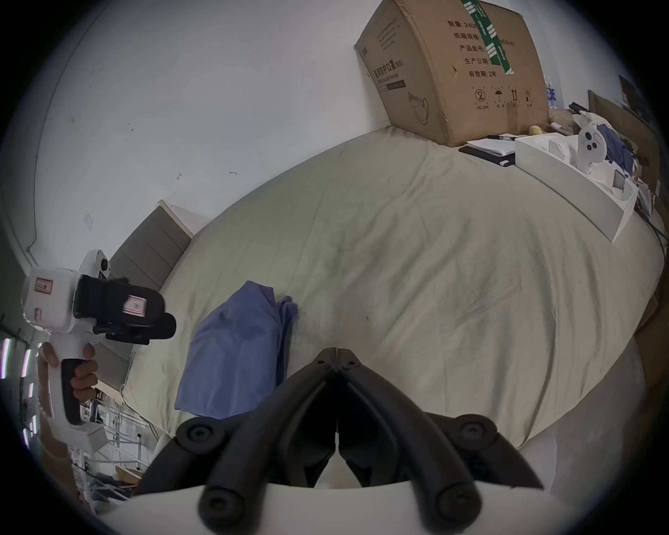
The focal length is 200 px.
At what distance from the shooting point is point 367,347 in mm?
202

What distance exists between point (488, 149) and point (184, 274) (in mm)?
1124

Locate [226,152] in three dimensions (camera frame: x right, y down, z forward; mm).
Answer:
(-613, -657, 896)

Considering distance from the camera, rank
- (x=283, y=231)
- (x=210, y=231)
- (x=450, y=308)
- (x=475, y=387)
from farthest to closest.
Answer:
(x=210, y=231) → (x=283, y=231) → (x=450, y=308) → (x=475, y=387)

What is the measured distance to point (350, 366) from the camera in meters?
0.083

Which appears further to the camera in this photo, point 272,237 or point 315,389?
point 272,237

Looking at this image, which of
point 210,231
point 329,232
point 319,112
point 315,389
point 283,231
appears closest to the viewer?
point 315,389

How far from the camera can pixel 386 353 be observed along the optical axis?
189 millimetres

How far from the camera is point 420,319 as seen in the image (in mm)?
196

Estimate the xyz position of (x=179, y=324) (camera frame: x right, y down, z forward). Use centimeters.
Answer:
(-43.2, 15.7, 43.0)

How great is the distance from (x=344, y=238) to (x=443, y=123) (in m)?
0.458

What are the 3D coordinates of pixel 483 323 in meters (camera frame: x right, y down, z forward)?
(0.151, 0.056, 0.158)

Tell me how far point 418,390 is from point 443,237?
20.2 cm

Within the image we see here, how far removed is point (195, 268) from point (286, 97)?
0.917 meters

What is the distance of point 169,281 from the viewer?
2.624 feet

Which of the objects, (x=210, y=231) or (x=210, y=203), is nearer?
(x=210, y=231)

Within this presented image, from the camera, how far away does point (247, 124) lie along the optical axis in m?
0.809

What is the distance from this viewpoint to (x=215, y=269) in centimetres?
52.4

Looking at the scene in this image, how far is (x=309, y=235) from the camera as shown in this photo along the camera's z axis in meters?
0.399

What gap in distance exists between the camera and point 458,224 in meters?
0.252

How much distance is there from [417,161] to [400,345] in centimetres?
45.6

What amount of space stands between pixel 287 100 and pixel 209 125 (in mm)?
455

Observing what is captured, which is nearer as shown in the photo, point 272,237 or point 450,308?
point 450,308
